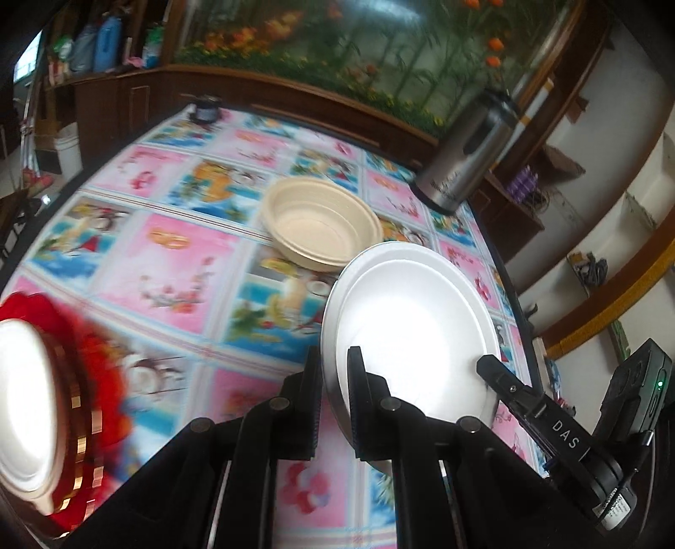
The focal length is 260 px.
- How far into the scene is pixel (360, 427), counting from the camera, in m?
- About 0.071 m.
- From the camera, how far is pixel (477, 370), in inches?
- About 6.6 in.
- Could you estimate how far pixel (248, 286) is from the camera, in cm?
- About 24.9 cm.
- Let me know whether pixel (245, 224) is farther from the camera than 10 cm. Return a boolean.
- True
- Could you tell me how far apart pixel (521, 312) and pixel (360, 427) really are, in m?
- About 0.510 m.
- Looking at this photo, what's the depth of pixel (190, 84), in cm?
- About 82.9 cm.
